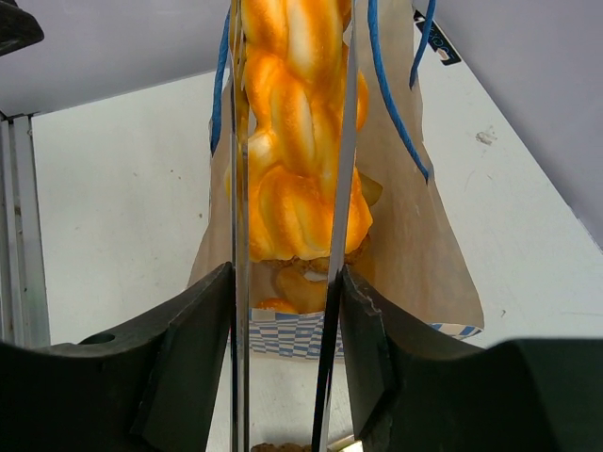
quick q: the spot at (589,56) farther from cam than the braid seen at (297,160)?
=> Yes.
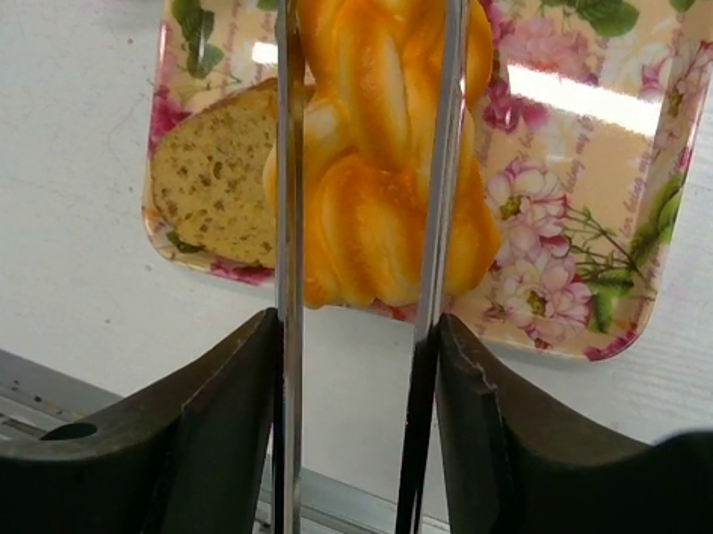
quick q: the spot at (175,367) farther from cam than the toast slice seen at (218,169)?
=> Yes.
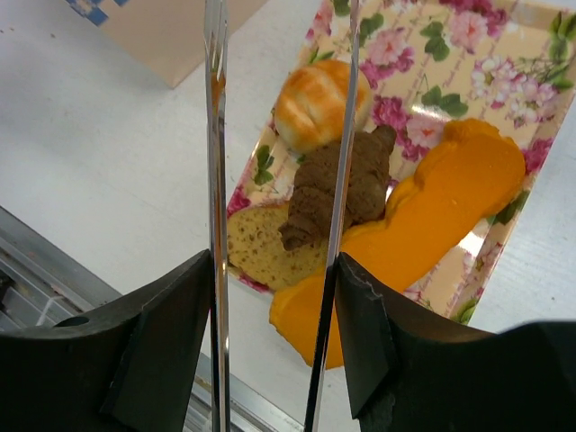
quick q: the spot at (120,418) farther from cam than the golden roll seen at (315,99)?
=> No.
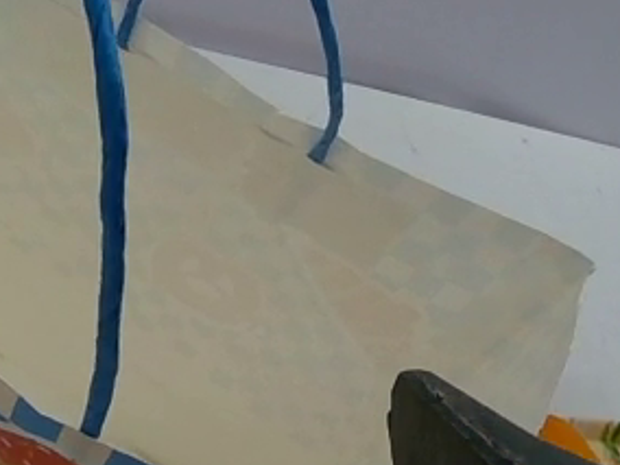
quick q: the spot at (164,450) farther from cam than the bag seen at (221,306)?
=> Yes.
